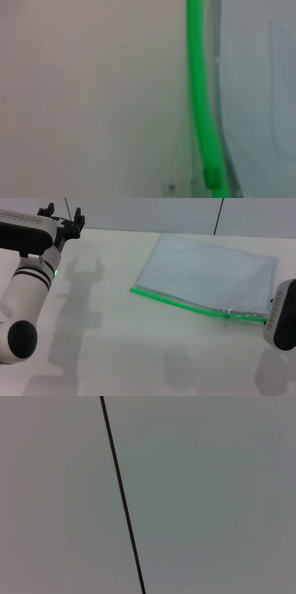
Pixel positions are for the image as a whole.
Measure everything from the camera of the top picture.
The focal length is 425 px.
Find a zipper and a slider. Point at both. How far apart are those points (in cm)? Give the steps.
Zipper: at (201, 121), depth: about 22.6 cm
Slider: at (212, 177), depth: about 22.0 cm
Offset across the image: about 3.0 cm
Depth offset = 22.6 - 22.0 = 0.6 cm
Total distance = sqrt(offset across the image^2 + depth offset^2) = sqrt(3.0^2 + 0.6^2) = 3.1 cm
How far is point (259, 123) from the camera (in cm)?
25.1
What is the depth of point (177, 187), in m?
0.207
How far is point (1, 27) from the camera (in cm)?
17.7
